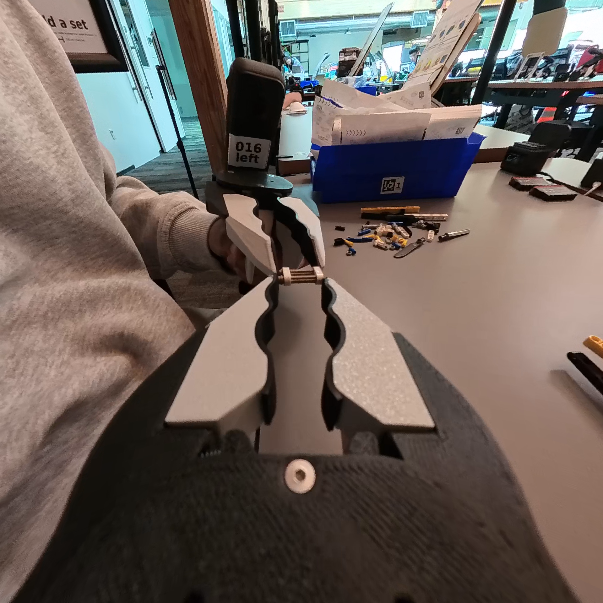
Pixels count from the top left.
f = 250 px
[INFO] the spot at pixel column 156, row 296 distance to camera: 207 millimetres
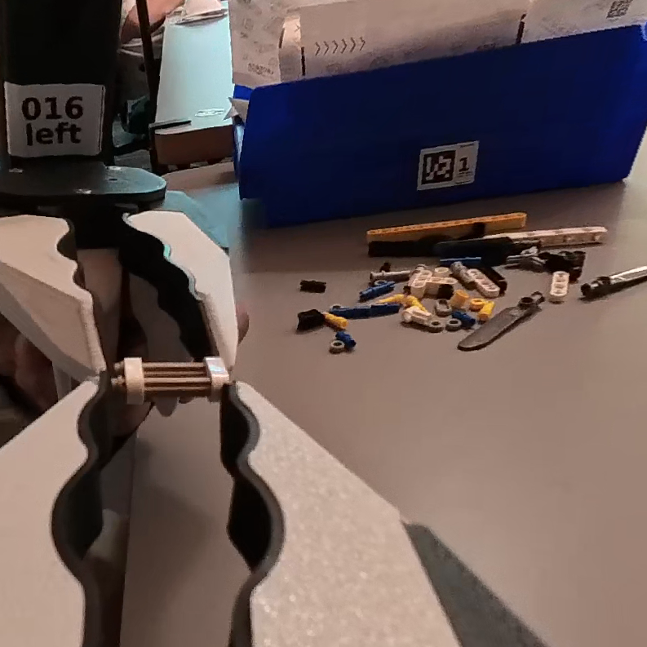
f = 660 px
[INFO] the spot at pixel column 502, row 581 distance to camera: 232 millimetres
